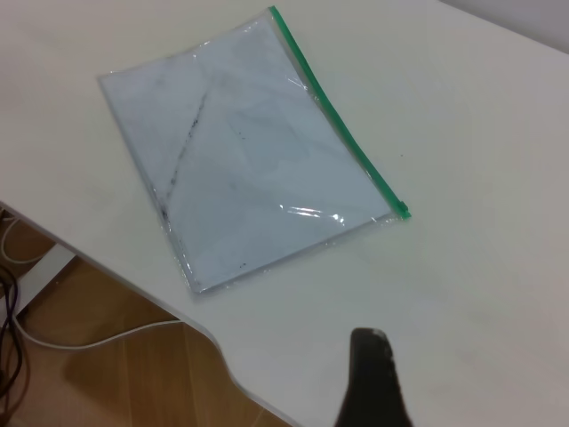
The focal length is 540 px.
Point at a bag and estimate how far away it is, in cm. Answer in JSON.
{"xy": [249, 160], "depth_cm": 58.9}
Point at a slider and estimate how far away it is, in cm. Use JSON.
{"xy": [403, 212], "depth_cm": 56.3}
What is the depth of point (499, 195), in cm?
58.3
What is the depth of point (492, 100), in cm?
65.6
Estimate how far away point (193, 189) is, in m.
0.565
